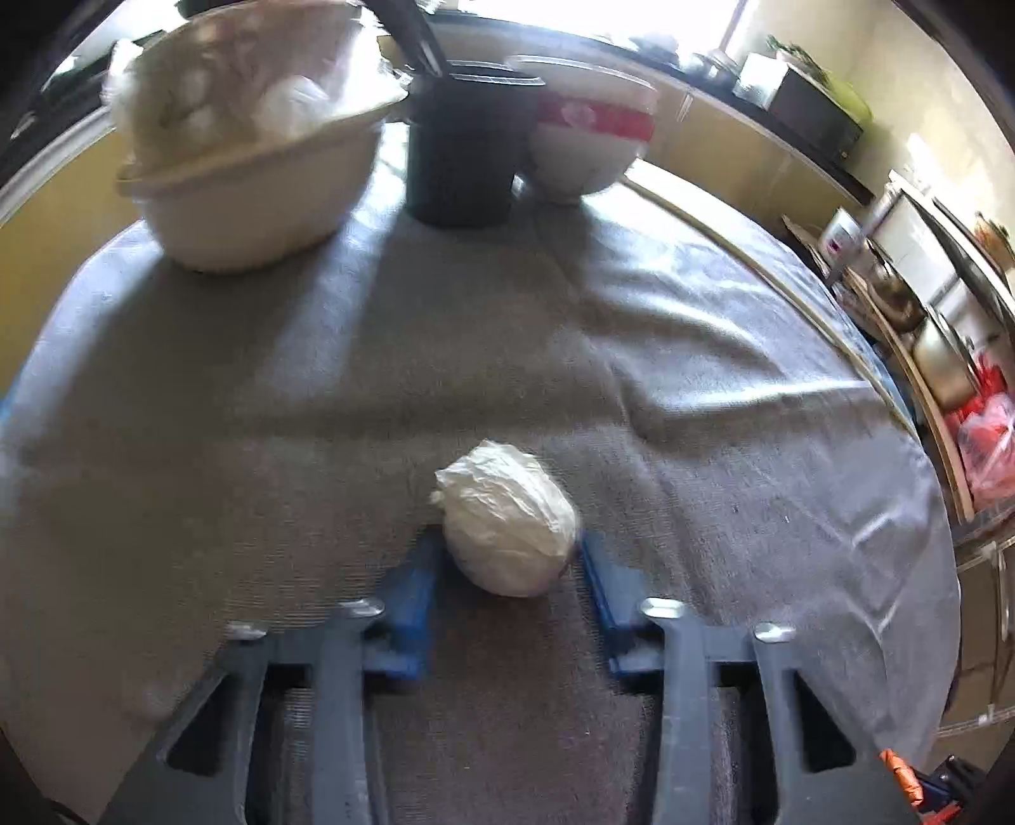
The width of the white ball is 4cm.
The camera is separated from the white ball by 11cm.
